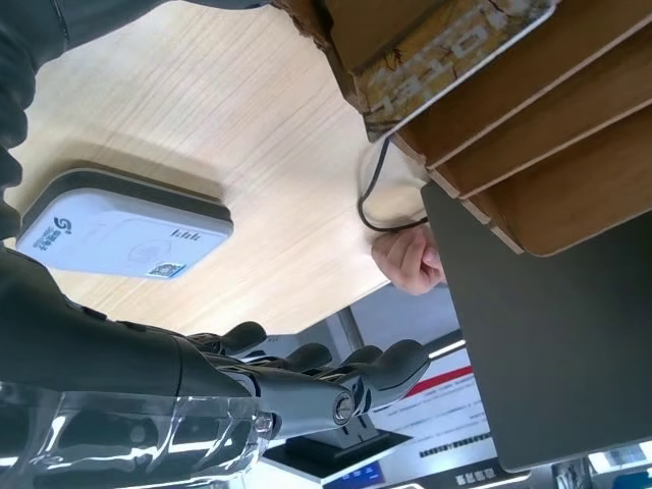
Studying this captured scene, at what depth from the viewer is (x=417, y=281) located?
0.511 meters

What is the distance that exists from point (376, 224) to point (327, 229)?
6.4cm

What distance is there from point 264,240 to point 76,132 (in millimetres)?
215

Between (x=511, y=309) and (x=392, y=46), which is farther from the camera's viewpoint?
(x=511, y=309)

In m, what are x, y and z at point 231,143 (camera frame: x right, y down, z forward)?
(-0.062, -0.067, 0.289)

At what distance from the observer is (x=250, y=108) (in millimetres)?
266

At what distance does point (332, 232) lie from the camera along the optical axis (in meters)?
0.465

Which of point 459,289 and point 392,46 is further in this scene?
point 459,289

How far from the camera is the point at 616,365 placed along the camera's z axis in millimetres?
252

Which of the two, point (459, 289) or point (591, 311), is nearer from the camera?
point (591, 311)

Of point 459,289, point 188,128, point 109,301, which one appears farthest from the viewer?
point 109,301

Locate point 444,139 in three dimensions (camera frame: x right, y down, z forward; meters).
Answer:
(0.048, -0.043, 0.180)

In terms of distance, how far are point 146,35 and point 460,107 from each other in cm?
14.5

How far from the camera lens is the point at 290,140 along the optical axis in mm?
308

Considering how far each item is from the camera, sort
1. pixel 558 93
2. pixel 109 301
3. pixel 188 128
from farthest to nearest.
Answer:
pixel 109 301 > pixel 188 128 > pixel 558 93

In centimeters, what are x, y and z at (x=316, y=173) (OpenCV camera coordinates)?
(-0.8, -5.7, 35.8)

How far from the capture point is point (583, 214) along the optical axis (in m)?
0.219

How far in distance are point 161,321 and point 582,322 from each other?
43.3 cm

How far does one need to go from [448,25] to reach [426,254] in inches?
15.01

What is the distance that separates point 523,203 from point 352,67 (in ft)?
0.447

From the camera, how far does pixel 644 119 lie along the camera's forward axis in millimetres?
212

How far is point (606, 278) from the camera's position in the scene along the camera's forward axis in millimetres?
265

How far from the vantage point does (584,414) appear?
256 millimetres
